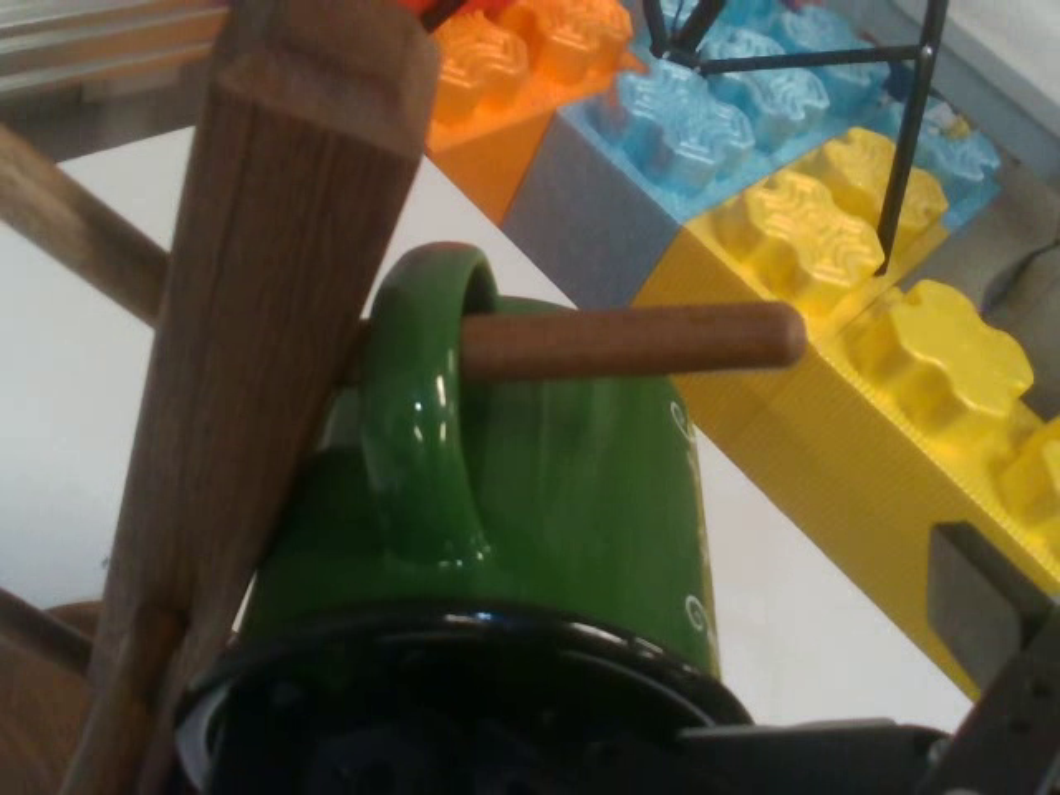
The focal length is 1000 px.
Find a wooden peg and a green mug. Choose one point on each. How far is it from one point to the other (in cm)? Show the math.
Wooden peg: at (638, 340), depth ~ 12.9 cm
Green mug: at (563, 514), depth ~ 14.2 cm
Offset in the image plane ~ 2.6 cm
Depth offset = 14.2 - 12.9 = 1.3 cm
Total distance = sqrt(offset in the image plane**2 + depth offset**2) = sqrt(2.6**2 + 1.3**2) = 2.9 cm
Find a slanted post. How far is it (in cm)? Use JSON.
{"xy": [274, 330], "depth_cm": 12.0}
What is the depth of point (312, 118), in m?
0.099
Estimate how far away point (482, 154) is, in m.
0.896
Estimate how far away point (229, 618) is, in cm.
16.8
